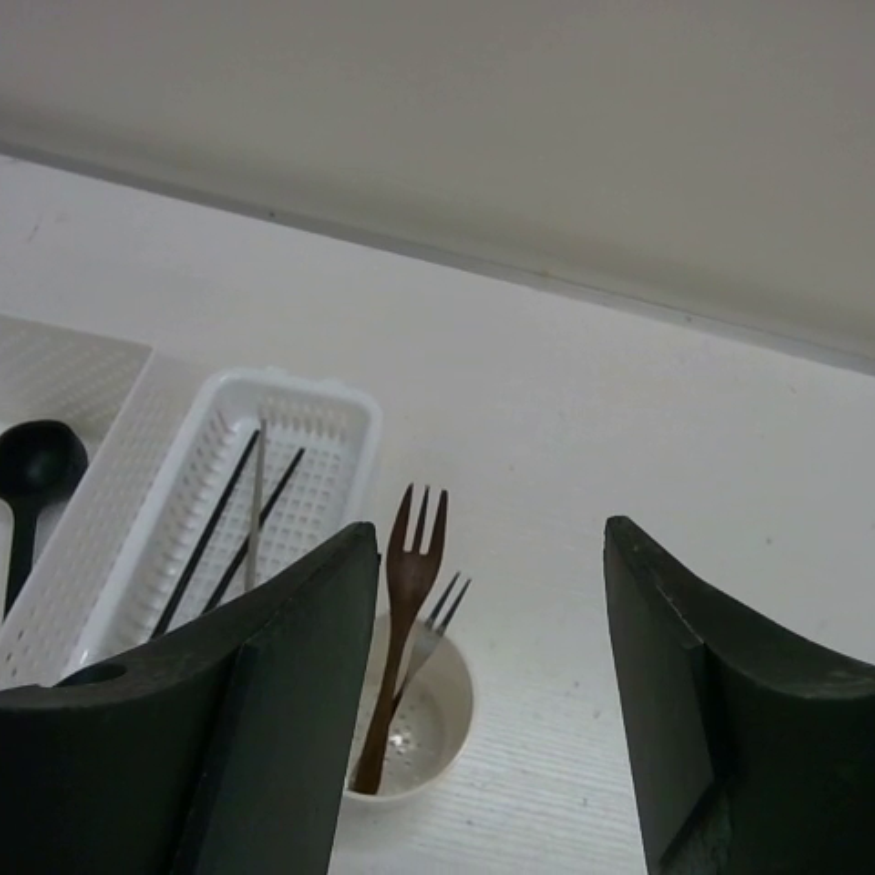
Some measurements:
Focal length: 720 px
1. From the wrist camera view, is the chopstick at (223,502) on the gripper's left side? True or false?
True.
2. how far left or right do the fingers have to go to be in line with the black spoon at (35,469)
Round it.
Left 0.25 m.
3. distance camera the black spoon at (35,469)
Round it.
Approx. 0.38 m.
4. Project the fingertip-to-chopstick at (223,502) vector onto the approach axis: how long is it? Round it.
Approx. 0.16 m.
